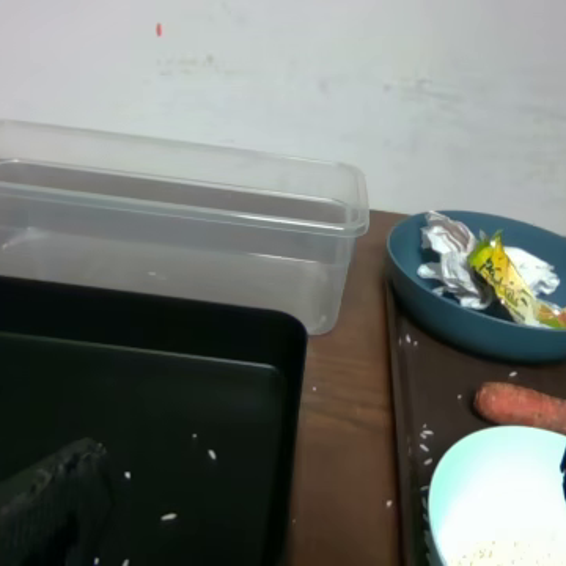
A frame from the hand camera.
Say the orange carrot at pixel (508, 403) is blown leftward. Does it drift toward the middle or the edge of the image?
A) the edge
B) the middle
B)

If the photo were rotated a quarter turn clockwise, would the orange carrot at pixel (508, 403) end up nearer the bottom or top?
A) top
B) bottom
B)

